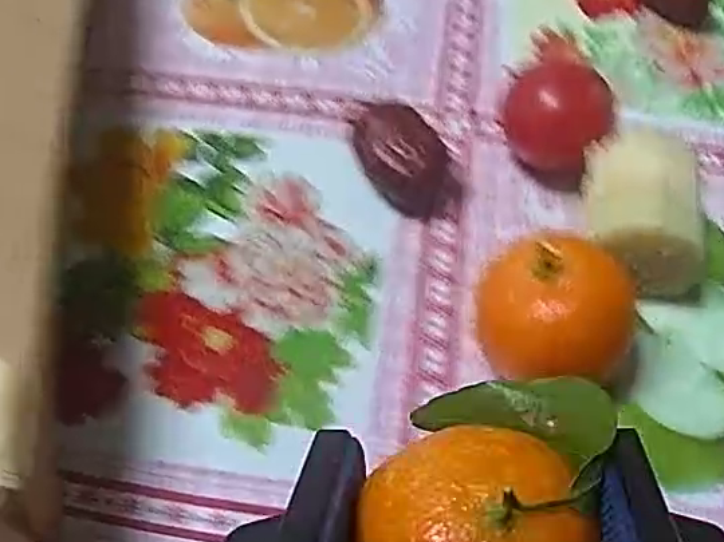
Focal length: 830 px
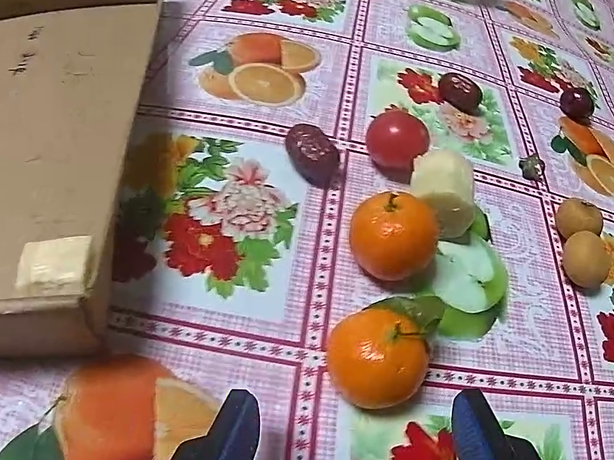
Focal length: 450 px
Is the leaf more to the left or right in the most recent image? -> right
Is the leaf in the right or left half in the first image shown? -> right
